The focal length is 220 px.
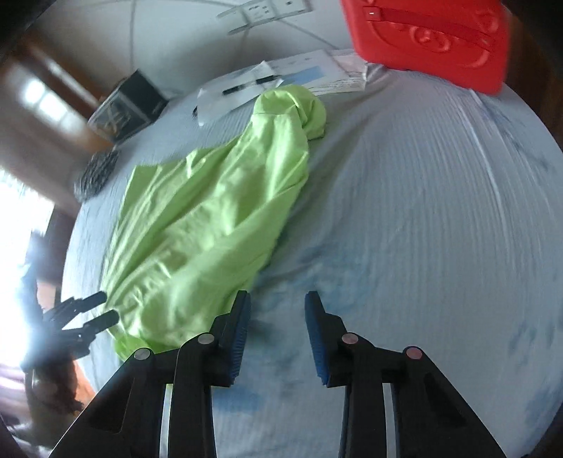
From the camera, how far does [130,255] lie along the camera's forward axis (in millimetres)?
313

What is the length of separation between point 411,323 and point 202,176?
1.097 feet

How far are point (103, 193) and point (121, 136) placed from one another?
24.3 centimetres

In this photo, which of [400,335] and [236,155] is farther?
[236,155]

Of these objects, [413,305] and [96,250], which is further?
[96,250]

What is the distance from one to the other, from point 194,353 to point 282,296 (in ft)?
0.495

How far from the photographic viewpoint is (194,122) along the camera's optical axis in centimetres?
42.2

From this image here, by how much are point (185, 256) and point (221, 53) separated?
0.701 metres

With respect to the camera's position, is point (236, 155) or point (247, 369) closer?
point (247, 369)

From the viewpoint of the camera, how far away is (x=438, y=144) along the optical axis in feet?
0.676

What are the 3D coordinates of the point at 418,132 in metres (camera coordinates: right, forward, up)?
(0.184, 0.222, 0.137)

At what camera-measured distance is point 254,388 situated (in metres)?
0.185

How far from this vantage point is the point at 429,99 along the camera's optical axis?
0.766ft

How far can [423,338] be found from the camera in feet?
0.493

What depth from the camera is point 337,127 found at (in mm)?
269

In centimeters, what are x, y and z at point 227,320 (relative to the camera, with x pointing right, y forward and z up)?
(-2.4, 9.3, -3.9)

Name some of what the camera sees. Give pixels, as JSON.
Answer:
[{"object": "blown-out white glare", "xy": [14, 247]}]

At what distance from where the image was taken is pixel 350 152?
0.246m
